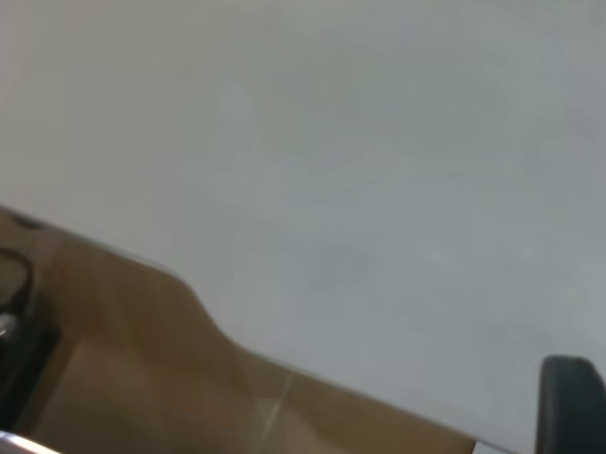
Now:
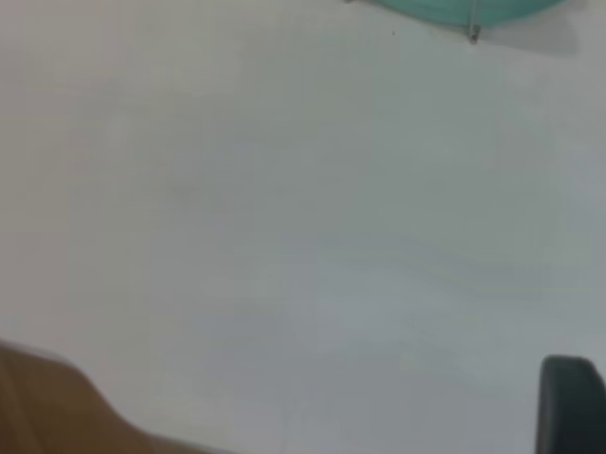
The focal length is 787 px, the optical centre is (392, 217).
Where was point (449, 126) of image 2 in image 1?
[558, 77]
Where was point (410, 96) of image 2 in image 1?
[522, 43]
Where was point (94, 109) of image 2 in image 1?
[212, 32]
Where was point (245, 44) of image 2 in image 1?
out of view
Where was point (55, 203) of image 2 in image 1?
[172, 122]
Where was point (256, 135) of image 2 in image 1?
[364, 71]
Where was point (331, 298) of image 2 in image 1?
[423, 242]
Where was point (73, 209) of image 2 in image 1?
[188, 130]
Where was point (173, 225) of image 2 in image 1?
[279, 154]
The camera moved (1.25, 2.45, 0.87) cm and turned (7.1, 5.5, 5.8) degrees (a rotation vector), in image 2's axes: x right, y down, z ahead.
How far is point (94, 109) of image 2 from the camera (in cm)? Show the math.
In image 1: (212, 32)
Lens distortion: small
With the camera's turn undone = (212, 32) rotated by (-7.1, -5.5, -5.8) degrees = (122, 152)
Parallax in y = 152 - 109 = 43 px
Pixels from centre = 152 - 217 = -65 px
Depth = (focal length * move down - pixels from centre * move ahead) / parallax = (787 * 2.45 - (-65) * 0.87) / 43 = (1928.15 - (-56.55)) / 43 = 1984.7 / 43 = 46.2 cm
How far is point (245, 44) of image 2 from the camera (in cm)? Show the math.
In image 1: out of view, so can't triangulate
Depth by eye ≈ 48.7 cm
